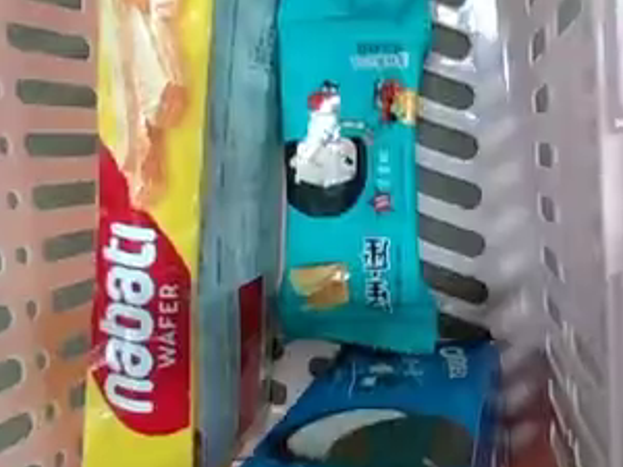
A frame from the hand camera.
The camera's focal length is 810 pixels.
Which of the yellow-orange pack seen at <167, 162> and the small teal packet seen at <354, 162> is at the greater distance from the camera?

small teal packet

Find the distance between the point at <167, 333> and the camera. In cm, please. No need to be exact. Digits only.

23

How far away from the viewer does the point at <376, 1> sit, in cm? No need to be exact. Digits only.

28

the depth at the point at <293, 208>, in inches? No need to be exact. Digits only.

11

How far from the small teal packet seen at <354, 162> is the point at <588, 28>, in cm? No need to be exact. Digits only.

12

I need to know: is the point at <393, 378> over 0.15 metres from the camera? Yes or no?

yes

